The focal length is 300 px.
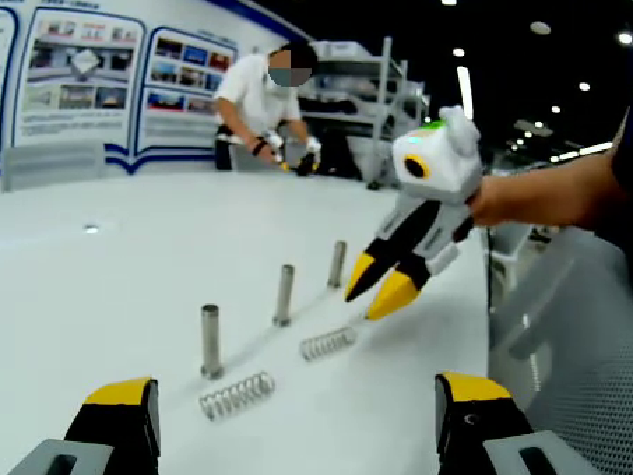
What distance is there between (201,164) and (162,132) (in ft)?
1.729

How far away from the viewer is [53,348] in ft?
0.504

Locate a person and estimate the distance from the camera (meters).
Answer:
[264, 109], 1.436 meters

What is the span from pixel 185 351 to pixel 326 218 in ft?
1.807

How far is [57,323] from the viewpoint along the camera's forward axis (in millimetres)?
181

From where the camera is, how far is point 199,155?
2475 mm

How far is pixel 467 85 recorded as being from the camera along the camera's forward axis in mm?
3994

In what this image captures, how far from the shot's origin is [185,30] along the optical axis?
185.7 centimetres

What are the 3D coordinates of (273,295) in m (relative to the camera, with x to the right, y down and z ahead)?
(-0.047, 0.064, 0.321)

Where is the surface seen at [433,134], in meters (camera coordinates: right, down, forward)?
(0.103, -0.088, 0.232)

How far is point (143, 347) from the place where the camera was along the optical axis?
196 mm

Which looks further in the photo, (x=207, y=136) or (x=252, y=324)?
(x=207, y=136)

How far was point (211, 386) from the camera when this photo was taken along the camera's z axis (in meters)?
0.179

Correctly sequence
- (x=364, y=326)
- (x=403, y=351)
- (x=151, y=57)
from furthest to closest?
(x=151, y=57) → (x=364, y=326) → (x=403, y=351)

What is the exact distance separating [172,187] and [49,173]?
0.474 metres

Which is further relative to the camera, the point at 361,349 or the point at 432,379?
the point at 361,349

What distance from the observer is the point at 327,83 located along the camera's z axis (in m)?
3.092

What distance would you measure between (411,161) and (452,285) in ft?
0.878
